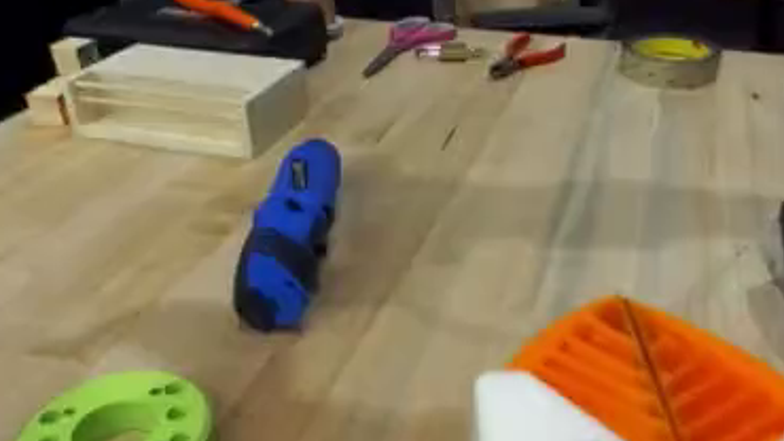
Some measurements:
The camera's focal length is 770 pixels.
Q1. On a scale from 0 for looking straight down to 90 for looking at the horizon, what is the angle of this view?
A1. 60 degrees

